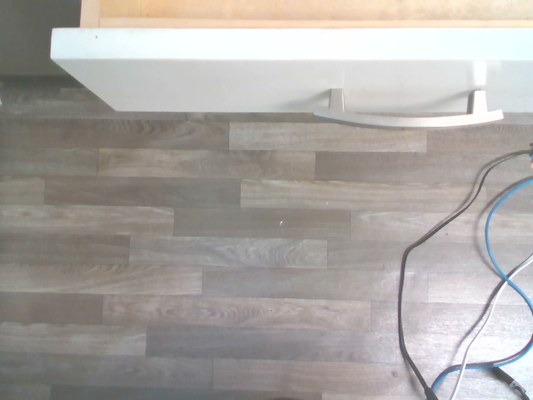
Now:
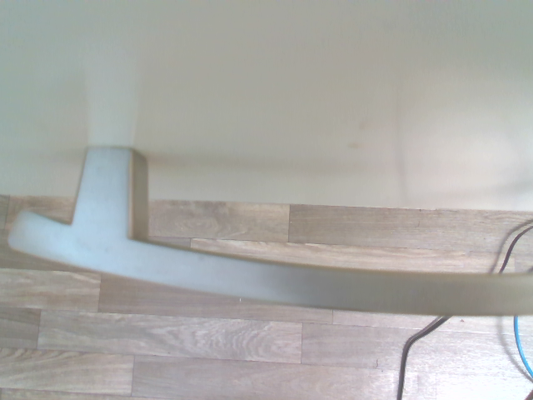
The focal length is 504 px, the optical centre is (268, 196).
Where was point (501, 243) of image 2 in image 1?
[476, 176]
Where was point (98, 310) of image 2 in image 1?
[173, 234]
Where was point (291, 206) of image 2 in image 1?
[316, 152]
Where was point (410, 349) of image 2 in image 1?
[408, 255]
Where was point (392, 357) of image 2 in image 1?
[395, 262]
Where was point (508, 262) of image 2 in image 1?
[481, 190]
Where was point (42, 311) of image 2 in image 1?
[130, 236]
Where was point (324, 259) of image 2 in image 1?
[343, 192]
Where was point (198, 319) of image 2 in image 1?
[249, 239]
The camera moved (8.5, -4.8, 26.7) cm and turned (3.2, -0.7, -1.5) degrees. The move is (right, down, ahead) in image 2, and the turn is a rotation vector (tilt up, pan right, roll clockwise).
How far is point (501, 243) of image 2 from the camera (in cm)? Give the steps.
Same point in image 1: (476, 176)
Lens distortion: small
With the camera's turn undone = (476, 176) rotated by (-3.2, 0.7, 1.5) degrees = (483, 210)
Disparity in y = 210 - 243 = -33 px
Pixels from centre = 210 - 196 = 14 px
Depth = (focal length × move down - pixels from centre × move ahead) / disparity = (504 × (-4.8) - 14 × 26.7) / (-33) = (-2419.2 - 373.8) / (-33) = -2793 / (-33) = 84.6 cm
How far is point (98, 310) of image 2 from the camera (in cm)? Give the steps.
Same point in image 1: (173, 234)
Lens distortion: small
With the camera's turn undone = (173, 234) rotated by (-3.2, 0.7, 1.5) degrees = (178, 260)
Disparity in x = 178 - 98 = 80 px
Pixels from centre = 178 - 268 = -90 px
Depth = (focal length × move right - pixels from centre × move ahead) / disparity = (504 × 8.5 - (-90) × 26.7) / 80 = (4284 - (-2403)) / 80 = 6687 / 80 = 83.6 cm
